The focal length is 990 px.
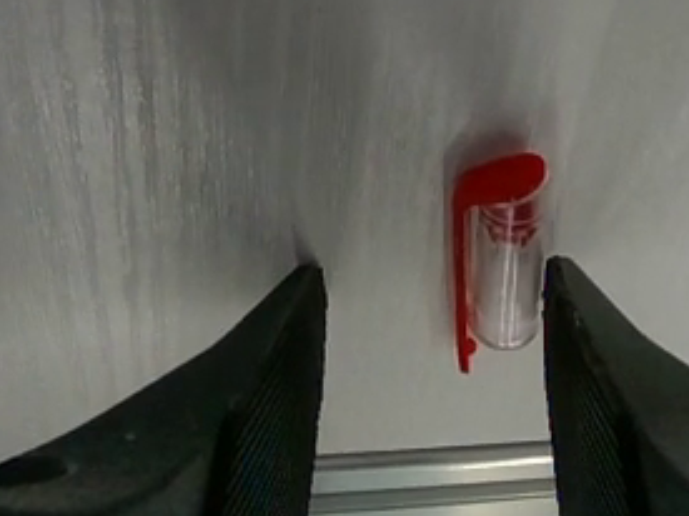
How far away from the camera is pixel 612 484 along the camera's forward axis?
81 millimetres

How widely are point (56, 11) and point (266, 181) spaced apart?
0.037 m

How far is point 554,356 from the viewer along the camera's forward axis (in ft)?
0.416

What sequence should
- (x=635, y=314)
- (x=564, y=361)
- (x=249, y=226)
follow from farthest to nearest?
1. (x=635, y=314)
2. (x=249, y=226)
3. (x=564, y=361)

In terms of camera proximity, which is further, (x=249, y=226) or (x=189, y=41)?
(x=249, y=226)

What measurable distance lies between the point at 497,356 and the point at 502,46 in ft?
0.240

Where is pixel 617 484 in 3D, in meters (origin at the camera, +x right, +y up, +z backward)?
(0.022, -0.018, -0.078)

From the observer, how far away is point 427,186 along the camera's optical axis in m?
0.138

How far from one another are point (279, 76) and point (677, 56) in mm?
51

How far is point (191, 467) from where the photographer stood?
0.078 meters

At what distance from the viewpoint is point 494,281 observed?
15.7cm

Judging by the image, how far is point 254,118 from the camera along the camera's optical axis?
0.125m

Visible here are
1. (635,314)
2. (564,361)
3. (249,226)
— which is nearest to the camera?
(564,361)

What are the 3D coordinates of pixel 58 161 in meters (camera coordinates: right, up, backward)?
(-0.036, 0.013, -0.129)

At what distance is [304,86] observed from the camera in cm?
12.1

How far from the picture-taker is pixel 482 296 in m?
0.160

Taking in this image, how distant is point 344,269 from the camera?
0.152 metres

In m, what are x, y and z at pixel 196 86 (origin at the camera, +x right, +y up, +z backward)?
(-0.018, 0.021, -0.120)

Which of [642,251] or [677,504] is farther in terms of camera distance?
[642,251]

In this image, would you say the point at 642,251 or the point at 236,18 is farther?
the point at 642,251

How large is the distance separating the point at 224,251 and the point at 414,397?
0.186ft

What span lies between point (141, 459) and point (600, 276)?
0.323 ft

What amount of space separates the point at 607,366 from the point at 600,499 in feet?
0.047
